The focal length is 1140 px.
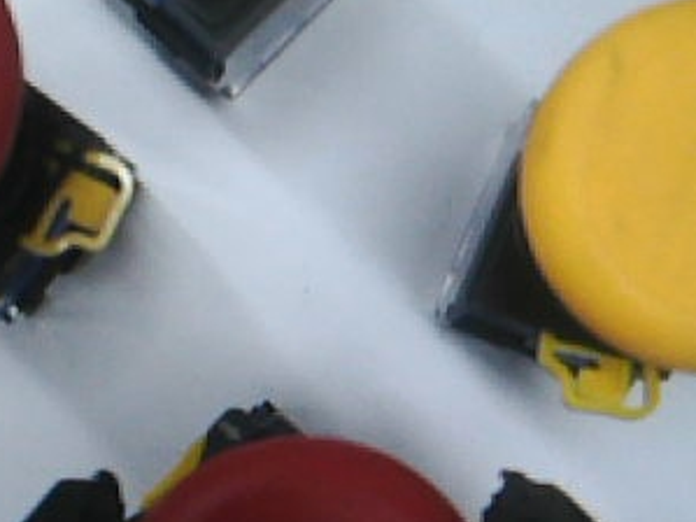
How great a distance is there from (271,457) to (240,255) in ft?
0.253

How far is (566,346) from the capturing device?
0.151m

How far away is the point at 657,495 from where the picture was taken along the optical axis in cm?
18.4

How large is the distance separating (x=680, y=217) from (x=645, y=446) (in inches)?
3.21

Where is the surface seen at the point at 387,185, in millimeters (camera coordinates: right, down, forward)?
(6, -12, 187)

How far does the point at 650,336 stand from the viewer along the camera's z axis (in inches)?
4.41

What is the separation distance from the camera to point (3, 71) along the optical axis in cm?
11.1

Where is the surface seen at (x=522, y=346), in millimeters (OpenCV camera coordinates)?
(25, 12, 162)

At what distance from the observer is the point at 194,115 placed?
0.186 meters

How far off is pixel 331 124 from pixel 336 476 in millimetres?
89

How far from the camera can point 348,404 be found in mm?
183

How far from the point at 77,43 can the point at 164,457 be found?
0.069m

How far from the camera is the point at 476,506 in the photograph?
0.182 m

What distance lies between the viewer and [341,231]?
0.185 m

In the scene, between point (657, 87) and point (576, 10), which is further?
point (576, 10)

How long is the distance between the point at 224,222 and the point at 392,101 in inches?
1.33

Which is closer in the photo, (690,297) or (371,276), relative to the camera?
(690,297)

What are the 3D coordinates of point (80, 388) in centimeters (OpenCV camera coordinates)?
(-4.3, 2.0, 18.1)

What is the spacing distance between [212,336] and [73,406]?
2.5 cm

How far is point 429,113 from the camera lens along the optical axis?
18.8cm
